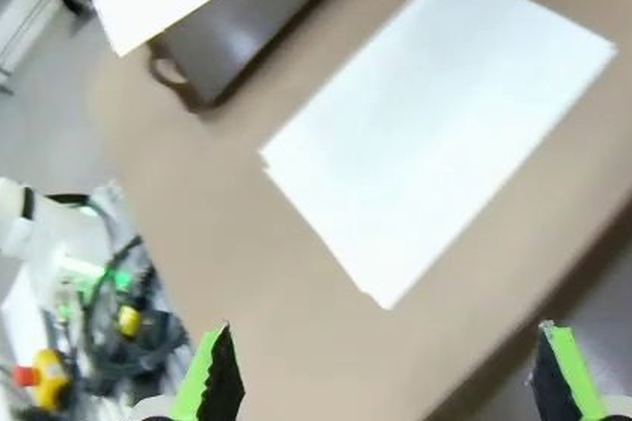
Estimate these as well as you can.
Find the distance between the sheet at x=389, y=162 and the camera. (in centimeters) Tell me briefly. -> Maybe 49.5 cm.
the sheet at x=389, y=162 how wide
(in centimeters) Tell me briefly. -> 30.1 cm wide.
